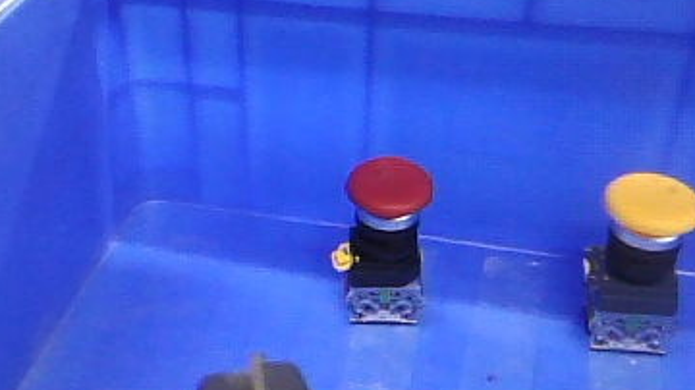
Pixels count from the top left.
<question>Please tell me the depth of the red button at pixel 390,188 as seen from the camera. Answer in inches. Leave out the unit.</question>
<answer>15.8</answer>
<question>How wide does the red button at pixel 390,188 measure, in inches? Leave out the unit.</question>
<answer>1.4</answer>
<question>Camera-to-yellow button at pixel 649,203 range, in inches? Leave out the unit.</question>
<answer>15.0</answer>
